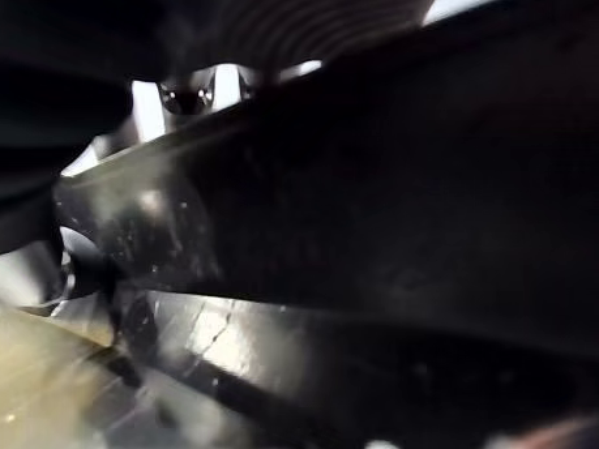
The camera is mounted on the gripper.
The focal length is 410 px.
Tell me if the spot at [416, 396] is nearer to the camera than 0.12 m.
[A] Yes
[B] No
Answer: A
the depth at the spot at [276, 63]?
[A] 0.080 m
[B] 0.139 m
Answer: A
So how far away from us is the spot at [424, 72] in this picture?
[A] 0.044 m
[B] 0.108 m
[C] 0.069 m
Answer: C
whats closer to the camera the spot at [363, 417] or the spot at [448, 77]
[A] the spot at [448, 77]
[B] the spot at [363, 417]
Answer: A
Checking: how far is the spot at [201, 48] from my camera right now?
[A] 0.071 m
[B] 0.112 m
Answer: A
what is distance of the spot at [257, 56] to the camera
[A] 0.077 m
[B] 0.037 m
[C] 0.026 m
[D] 0.053 m
Answer: A
